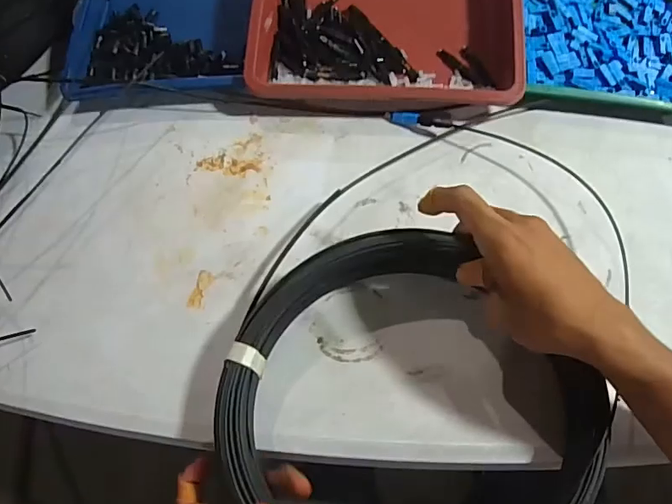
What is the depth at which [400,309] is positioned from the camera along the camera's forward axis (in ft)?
1.301

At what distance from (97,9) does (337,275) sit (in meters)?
0.459

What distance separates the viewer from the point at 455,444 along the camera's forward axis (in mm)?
338

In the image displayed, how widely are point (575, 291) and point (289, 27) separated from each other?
39.0 cm

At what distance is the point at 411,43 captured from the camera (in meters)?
0.506

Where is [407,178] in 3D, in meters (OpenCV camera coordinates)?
(0.062, -0.065, 0.453)

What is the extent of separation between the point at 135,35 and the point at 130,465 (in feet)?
2.901

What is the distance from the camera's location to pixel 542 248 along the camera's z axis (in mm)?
299

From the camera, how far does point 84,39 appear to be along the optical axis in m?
0.521

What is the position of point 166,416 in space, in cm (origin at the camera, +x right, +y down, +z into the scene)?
(-12.9, 12.0, 36.2)

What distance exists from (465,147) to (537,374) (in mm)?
222

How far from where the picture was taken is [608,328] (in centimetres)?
27.3

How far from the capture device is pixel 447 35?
0.510m

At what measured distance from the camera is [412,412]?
35.3cm

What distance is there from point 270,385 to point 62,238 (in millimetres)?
250

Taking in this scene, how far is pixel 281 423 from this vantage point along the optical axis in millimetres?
356

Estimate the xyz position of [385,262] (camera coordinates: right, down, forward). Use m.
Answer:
(0.034, 0.007, 0.362)
